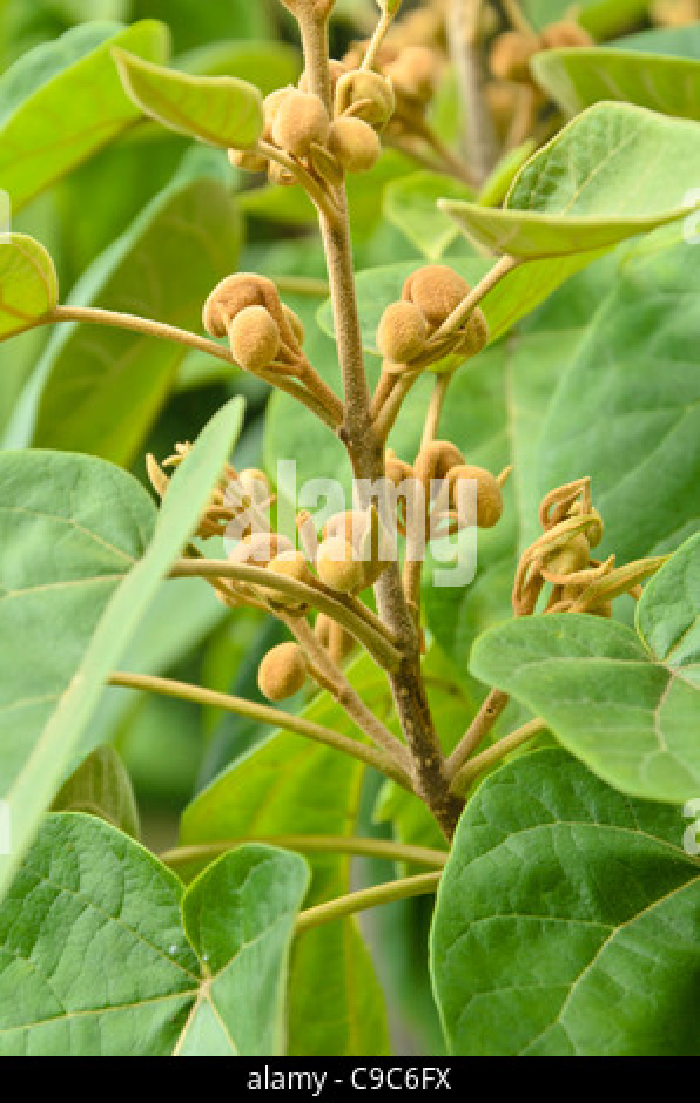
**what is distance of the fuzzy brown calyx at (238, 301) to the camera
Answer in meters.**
0.381 m

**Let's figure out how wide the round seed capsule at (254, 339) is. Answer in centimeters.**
0.9 cm

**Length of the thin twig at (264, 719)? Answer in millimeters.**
62 mm

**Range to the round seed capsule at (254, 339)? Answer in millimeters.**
370 mm

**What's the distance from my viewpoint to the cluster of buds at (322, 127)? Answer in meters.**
0.370 m

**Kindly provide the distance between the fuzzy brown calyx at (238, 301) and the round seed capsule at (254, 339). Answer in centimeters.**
1.4 cm

